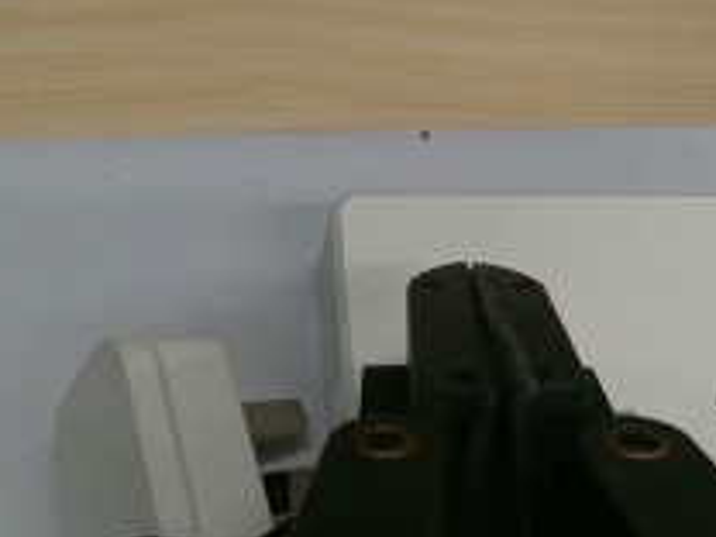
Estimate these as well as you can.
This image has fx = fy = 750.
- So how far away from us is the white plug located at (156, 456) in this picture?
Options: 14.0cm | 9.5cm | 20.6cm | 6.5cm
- 9.5cm
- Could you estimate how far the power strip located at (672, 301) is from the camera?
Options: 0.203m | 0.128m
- 0.128m
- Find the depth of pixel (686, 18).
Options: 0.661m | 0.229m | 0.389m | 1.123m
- 0.229m
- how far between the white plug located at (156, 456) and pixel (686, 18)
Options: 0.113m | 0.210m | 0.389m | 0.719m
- 0.210m
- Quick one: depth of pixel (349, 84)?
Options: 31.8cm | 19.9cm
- 19.9cm
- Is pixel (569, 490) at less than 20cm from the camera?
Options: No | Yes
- Yes
